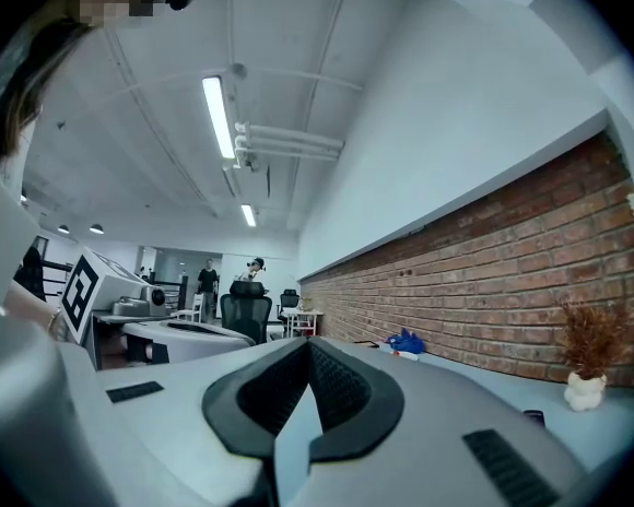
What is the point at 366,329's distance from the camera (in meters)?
1.29

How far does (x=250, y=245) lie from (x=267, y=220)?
93.8 cm

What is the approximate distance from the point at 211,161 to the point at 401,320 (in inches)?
143.25

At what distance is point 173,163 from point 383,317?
4127 millimetres

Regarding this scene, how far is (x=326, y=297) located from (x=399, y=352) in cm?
178.2

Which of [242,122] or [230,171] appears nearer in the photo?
[242,122]

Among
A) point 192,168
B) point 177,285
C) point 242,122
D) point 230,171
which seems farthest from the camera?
point 177,285

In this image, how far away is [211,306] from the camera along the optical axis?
3.80 meters

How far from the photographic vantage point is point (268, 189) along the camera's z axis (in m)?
2.84

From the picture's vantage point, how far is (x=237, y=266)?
462.0 centimetres

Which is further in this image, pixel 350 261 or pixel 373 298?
pixel 350 261

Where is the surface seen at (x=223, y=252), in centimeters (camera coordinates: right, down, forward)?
(-280.4, -2.4, 454.4)

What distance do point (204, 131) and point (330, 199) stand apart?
2223mm

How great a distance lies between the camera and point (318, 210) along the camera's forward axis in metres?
2.85

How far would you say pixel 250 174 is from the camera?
2367mm

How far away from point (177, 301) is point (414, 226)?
5.60 meters

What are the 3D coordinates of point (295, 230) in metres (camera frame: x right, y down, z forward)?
(-0.685, -0.762, 5.273)

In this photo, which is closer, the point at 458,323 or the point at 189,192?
the point at 458,323

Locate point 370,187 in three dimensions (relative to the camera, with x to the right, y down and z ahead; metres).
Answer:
(0.408, -0.507, 1.195)

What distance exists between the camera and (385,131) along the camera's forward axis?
3.226ft

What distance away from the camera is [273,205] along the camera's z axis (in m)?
3.94

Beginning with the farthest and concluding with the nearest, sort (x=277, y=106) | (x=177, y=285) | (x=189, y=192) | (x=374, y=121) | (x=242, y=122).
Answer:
(x=177, y=285), (x=189, y=192), (x=277, y=106), (x=242, y=122), (x=374, y=121)

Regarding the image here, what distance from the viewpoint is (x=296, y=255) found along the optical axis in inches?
202.20
